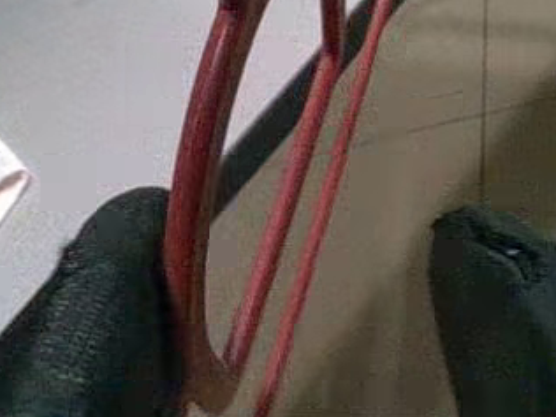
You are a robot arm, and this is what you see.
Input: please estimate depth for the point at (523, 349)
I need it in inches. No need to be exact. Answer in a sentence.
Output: The z-distance from the camera to the point at (523, 349) is 3 inches.
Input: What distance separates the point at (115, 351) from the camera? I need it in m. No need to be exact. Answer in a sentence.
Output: The distance between the lens and the point at (115, 351) is 0.07 meters.
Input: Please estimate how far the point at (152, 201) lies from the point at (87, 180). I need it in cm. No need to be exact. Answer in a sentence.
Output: The distance separating the point at (152, 201) and the point at (87, 180) is roughly 25 centimeters.
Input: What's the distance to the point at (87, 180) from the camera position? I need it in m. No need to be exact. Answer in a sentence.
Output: From the viewpoint of this photo, the point at (87, 180) is 0.32 meters away.
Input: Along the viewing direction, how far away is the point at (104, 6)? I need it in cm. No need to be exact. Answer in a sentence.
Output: Measured from the camera, the point at (104, 6) is 47 centimeters away.
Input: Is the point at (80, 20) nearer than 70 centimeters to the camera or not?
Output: yep
